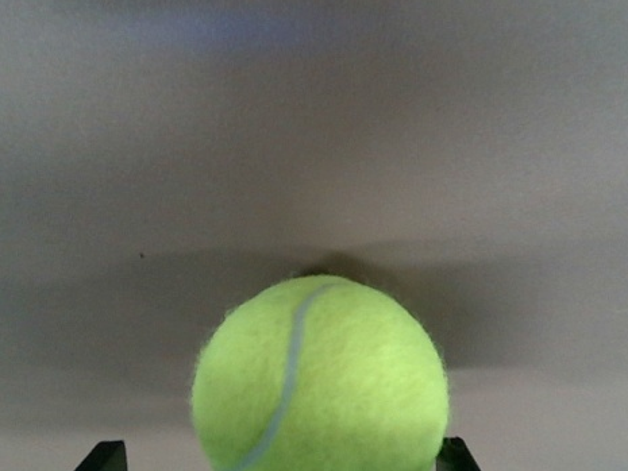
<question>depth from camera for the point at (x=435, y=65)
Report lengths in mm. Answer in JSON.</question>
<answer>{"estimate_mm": 121}</answer>
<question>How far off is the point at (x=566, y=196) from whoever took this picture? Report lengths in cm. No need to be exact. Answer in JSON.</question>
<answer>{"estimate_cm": 14}</answer>
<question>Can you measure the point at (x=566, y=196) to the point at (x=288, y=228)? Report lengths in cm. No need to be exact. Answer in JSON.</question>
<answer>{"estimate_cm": 8}</answer>
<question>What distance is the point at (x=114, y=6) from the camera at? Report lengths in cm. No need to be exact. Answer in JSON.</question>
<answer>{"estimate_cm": 12}</answer>
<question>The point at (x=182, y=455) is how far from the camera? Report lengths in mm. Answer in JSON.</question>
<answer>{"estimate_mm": 223}</answer>
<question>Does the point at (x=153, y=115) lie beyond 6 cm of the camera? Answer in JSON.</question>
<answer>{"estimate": true}</answer>
